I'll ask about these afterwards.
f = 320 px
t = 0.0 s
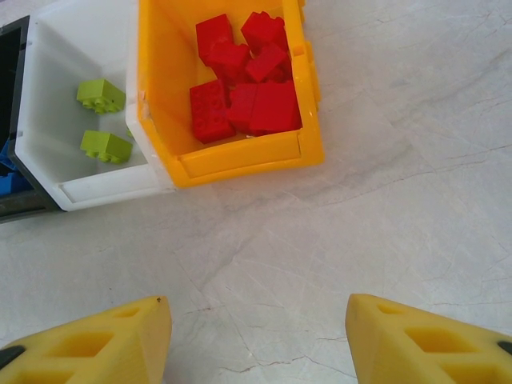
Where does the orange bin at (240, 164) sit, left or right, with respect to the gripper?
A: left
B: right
A
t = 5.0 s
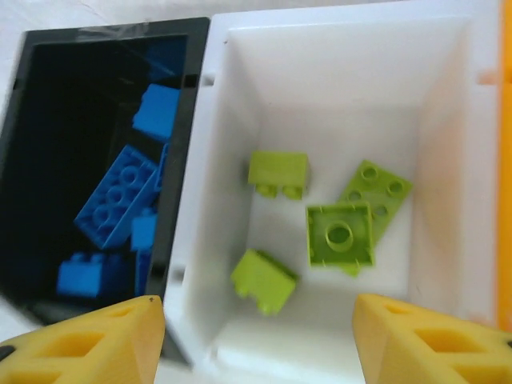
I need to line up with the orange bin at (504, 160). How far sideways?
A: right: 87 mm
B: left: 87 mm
A
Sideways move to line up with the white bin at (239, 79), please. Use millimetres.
left: 9 mm
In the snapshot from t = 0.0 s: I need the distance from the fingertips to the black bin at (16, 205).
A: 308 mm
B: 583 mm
A
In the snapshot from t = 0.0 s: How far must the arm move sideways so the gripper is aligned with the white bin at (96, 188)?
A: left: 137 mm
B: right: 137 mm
A
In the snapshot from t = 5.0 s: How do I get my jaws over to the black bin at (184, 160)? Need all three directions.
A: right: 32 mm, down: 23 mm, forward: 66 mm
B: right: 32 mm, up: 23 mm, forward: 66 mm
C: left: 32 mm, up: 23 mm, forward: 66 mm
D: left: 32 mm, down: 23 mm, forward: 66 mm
C
